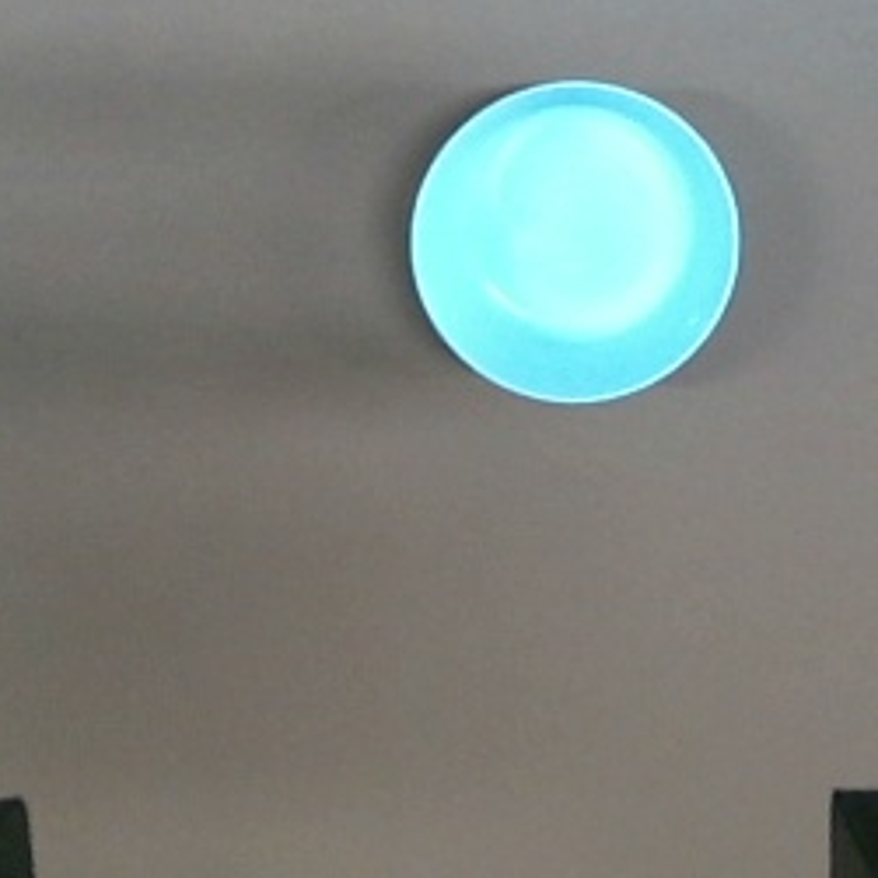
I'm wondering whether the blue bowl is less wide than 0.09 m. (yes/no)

No

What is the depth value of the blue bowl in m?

0.530 m

